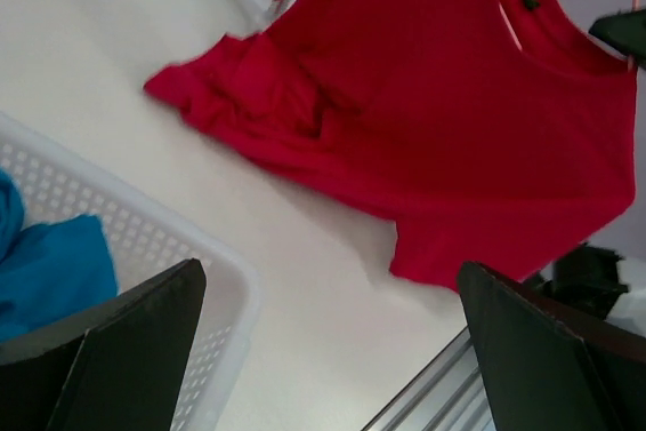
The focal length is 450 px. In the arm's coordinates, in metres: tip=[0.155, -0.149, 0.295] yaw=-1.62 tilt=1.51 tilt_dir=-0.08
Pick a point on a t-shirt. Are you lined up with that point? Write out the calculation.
T-shirt: pixel (389, 94)
Spot straight below the gripper: (197, 395)
Offset right in the picture ≈ 0.140 m
Offset up in the picture ≈ 0.326 m
Picture right, in the arm's axes = (cos(yaw), sin(yaw)) = (cos(-1.62), sin(-1.62)) = (-0.049, -0.999)
Picture up, in the arm's axes = (-sin(yaw), cos(yaw)) = (0.999, -0.049)
Move = offset right × picture right + offset up × picture up = 0.140 × (-0.049, -0.999) + 0.326 × (0.999, -0.049) = (0.319, -0.156) m
Target = tip + move = (0.155, -0.149) + (0.319, -0.156) = (0.474, -0.305) m
Distance to move = √(0.319² + (-0.156)²) = 0.355 m
Lined up (within 0.02 m)? 0.355 ≥ 0.02, so no
